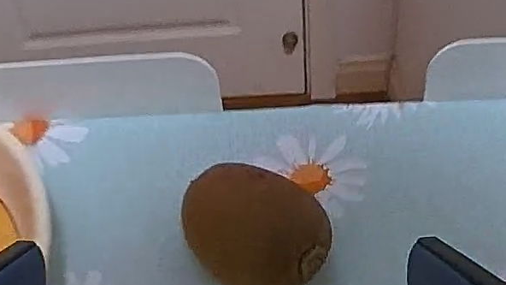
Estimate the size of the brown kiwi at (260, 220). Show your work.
Real size ≈ 5.0 cm
Opposite edges: (208, 274), (298, 183)
Apparent size = sqrt((298 - 208)^2 + (274 - 183)^2) = 128 px
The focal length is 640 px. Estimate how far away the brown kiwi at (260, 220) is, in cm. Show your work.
Depth = focal length * real size / apparent size = 640 * 5.0 / 128 = 25.0 cm
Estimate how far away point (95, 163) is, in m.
0.308
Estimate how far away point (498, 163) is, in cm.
28.3
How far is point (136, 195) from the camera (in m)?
0.292
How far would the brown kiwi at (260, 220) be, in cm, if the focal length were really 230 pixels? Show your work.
Depth = focal length * real size / apparent size = 230 * 5.0 / 128 = 9.0 cm
